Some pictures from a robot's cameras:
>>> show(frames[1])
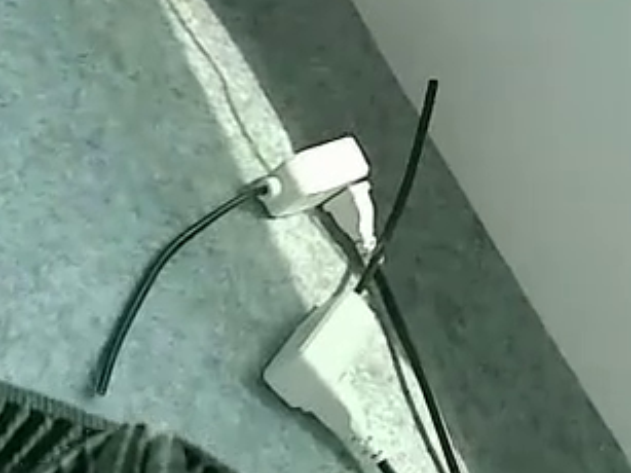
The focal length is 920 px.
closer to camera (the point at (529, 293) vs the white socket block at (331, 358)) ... the white socket block at (331, 358)
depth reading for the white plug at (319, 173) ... 0.452 metres
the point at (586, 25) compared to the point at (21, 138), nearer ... the point at (21, 138)
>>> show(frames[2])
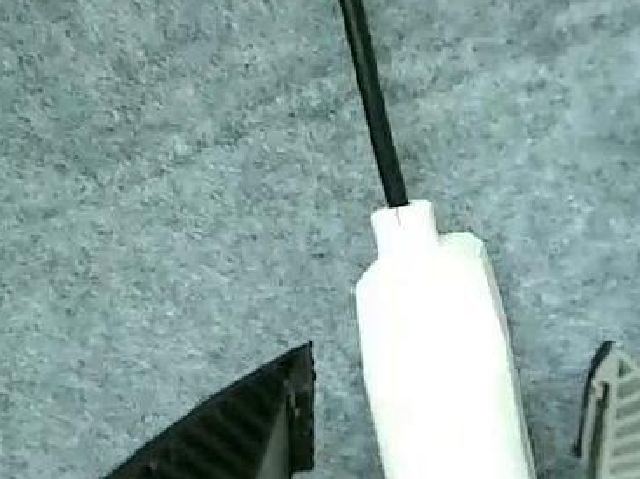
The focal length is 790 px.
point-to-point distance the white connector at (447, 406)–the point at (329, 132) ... 0.050 metres
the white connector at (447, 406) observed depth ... 0.120 metres
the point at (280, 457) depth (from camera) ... 0.116 metres
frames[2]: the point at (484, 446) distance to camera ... 0.119 metres
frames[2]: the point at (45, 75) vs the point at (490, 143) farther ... the point at (45, 75)
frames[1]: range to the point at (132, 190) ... 0.401 metres
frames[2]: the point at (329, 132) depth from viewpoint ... 0.135 metres
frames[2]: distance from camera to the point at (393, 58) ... 0.127 metres
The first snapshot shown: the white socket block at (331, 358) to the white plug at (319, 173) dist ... 0.095 metres
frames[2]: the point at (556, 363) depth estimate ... 0.132 metres
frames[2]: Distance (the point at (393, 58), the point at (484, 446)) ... 0.063 metres
